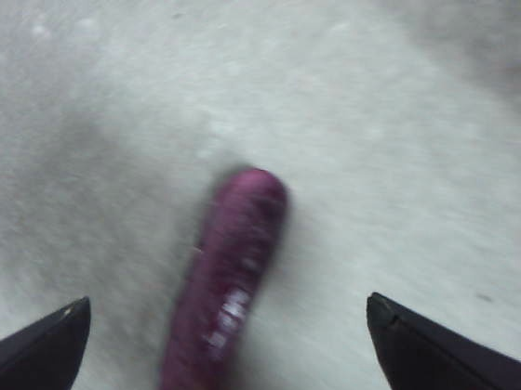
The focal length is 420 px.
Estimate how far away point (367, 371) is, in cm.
23.0
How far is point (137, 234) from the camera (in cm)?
25.4
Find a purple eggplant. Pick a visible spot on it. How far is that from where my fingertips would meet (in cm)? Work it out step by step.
Where the fingertips would meet: pixel (230, 308), depth ≈ 13.3 cm
Purple eggplant: pixel (247, 215), depth ≈ 21.7 cm
Forward = object depth - fingertip depth = 21.7 - 13.3 = 8.4 cm
Right of the fingertips ≈ 0.9 cm
Down from the fingertips ≈ -3.1 cm
Straight-line distance = sqrt(forward^2 + right^2 + down^2) = sqrt(8.4^2 + 0.9^2 + (-3.1)^2) = 9.0 cm
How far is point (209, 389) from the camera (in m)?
0.21
